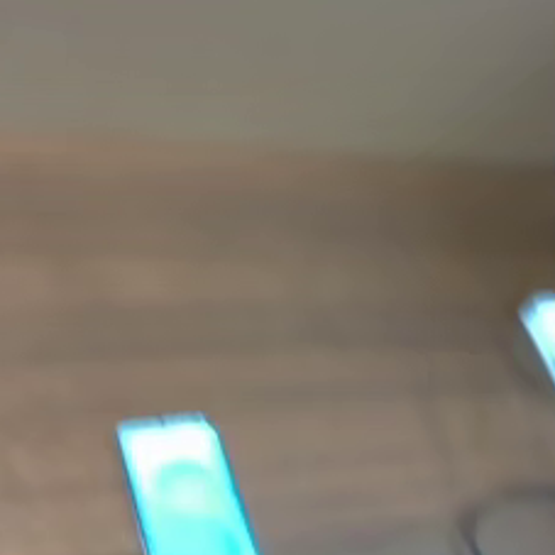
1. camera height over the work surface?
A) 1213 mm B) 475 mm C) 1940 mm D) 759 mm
B
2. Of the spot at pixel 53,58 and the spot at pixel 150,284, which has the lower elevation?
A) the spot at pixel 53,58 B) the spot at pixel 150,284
B
